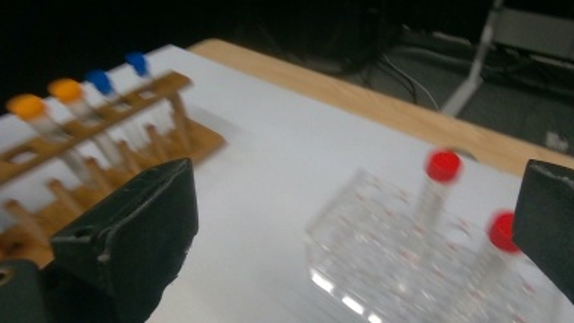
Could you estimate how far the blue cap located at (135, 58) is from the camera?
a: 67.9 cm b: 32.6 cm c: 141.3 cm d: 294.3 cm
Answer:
b
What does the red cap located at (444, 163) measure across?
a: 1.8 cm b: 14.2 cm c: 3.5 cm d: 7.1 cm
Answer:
a
